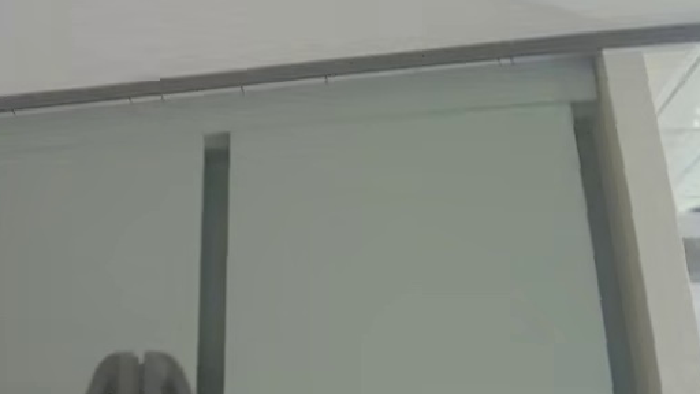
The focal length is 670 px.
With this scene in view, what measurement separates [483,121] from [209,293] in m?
0.338

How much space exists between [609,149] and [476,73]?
15.6 cm

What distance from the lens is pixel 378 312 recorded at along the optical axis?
70.3 centimetres

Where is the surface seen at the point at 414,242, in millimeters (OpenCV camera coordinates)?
(64, 48, 734)

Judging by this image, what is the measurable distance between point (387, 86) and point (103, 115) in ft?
1.077

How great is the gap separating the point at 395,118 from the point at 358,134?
1.67 inches

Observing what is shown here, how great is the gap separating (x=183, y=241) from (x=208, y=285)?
59mm

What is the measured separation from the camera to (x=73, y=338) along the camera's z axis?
676 mm

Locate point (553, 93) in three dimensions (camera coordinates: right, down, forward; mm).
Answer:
(203, -101, 811)

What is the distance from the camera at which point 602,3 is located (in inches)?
29.44

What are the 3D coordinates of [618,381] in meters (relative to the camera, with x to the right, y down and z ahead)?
(0.248, 0.174, 0.688)

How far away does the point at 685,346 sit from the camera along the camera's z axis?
0.686m

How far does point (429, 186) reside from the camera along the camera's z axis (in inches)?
29.96

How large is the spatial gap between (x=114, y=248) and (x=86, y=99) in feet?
0.650

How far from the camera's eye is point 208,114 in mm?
800

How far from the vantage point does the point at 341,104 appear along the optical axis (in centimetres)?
80.3

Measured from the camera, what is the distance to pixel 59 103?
2.563 ft

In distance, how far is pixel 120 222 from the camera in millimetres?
737
